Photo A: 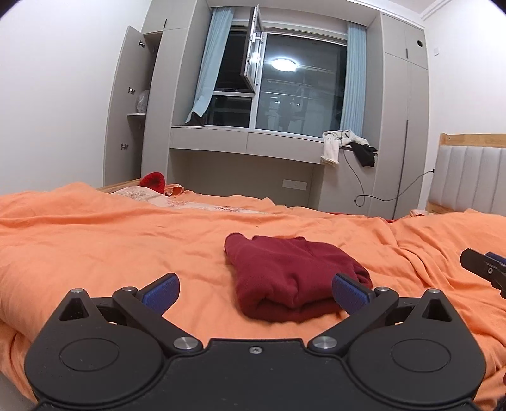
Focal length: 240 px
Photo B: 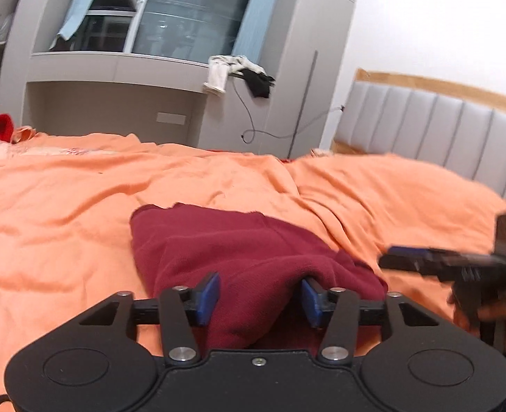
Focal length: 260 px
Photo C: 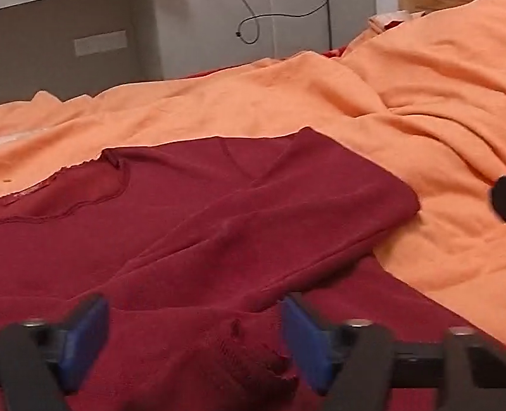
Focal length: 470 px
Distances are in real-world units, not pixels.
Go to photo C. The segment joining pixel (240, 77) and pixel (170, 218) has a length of thirty-seven centimetres.
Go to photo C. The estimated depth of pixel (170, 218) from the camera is thirty-two centimetres.
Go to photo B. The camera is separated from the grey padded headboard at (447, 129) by eighty-nine centimetres.
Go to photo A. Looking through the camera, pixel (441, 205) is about one hundred twenty-five centimetres away.
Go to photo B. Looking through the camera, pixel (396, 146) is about one hundred sixteen centimetres away.
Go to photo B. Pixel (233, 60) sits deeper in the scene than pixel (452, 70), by seventy-four centimetres.
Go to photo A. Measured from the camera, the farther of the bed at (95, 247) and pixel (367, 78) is pixel (367, 78).
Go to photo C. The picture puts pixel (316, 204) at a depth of thirty centimetres.
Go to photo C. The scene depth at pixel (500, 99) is forty-four centimetres.
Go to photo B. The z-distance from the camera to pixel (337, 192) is fifty-nine centimetres.
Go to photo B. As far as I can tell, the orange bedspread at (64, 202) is thirty-two centimetres from the camera.
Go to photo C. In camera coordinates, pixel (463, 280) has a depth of twenty-five centimetres.
